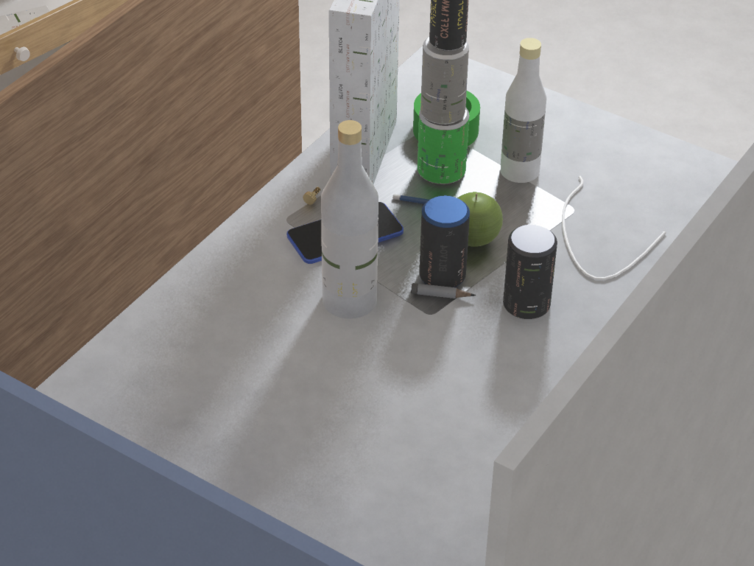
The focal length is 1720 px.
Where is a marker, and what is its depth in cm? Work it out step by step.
Pixel: (439, 291)
Edge pixels: (411, 288), (474, 295)
Apparent size = sqrt((474 - 411)^2 + (295 - 288)^2) = 63 px
Physical size ≈ 8.9 cm
Distance = focal length * physical size / apparent size = 1720 * 8.9 / 63 = 243.0 cm
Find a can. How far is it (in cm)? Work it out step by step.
Pixel: (444, 83)
Edge pixels: (422, 80), (466, 82)
Apparent size = sqrt((466 - 422)^2 + (82 - 80)^2) = 44 px
Physical size ≈ 6.3 cm
Distance = focal length * physical size / apparent size = 1720 * 6.3 / 44 = 246.3 cm
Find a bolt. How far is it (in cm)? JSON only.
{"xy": [311, 196], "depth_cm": 253.3}
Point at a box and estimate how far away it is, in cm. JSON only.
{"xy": [364, 75], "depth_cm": 241.5}
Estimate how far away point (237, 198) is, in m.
3.079
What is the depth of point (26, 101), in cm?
245.4
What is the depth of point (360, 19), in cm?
235.3
